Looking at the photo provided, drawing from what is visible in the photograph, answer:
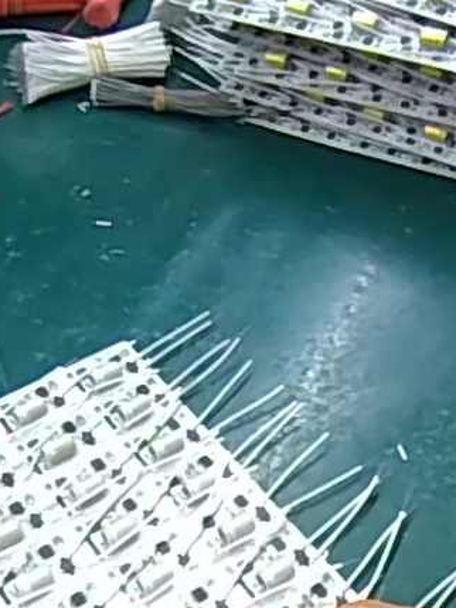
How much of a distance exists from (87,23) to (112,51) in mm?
67

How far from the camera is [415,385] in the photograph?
14.52 inches

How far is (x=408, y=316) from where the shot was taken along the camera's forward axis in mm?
401

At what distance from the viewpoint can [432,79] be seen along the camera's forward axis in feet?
1.51

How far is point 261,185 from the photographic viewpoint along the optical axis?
468mm

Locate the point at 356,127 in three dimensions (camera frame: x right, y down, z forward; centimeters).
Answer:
(7.0, -9.5, 48.9)

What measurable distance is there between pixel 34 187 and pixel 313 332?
0.17 m

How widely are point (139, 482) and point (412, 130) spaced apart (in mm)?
253

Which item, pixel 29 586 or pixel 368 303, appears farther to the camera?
pixel 368 303

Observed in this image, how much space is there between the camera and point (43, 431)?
342mm

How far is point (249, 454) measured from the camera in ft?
1.11

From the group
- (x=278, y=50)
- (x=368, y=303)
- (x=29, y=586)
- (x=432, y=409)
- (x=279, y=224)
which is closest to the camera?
(x=29, y=586)

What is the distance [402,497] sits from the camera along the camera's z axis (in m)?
0.33

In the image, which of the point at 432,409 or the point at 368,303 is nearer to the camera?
the point at 432,409

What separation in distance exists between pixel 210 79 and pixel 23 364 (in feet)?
0.77

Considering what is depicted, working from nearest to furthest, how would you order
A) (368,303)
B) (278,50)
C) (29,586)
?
(29,586) → (368,303) → (278,50)

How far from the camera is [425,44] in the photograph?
17.21 inches

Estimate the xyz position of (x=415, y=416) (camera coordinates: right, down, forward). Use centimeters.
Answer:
(7.6, 4.6, 35.6)

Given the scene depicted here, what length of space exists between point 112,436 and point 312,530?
8.7 centimetres

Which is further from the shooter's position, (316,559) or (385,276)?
(385,276)

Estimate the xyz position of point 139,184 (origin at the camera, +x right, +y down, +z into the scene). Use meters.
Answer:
(-0.046, -0.062, 0.466)

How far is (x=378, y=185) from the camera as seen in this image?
1.552 feet

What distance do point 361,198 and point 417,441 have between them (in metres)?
0.16
